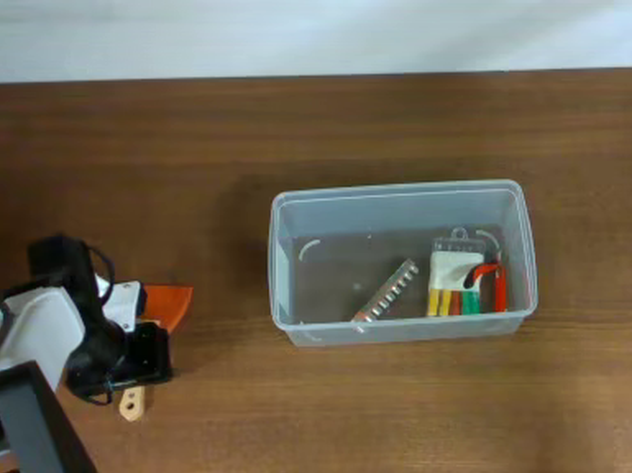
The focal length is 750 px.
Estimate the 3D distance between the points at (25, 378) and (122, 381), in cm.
36.0
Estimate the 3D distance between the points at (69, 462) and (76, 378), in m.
0.375
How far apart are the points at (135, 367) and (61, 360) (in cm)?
23.1
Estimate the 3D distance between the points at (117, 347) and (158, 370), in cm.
5.8
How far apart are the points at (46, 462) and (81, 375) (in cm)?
38.4
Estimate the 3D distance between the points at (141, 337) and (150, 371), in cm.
4.3
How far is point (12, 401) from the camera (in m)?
0.474
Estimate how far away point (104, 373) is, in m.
0.804
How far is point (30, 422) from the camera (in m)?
0.475
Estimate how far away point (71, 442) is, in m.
0.503
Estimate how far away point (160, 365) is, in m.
0.839
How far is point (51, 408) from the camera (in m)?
0.491
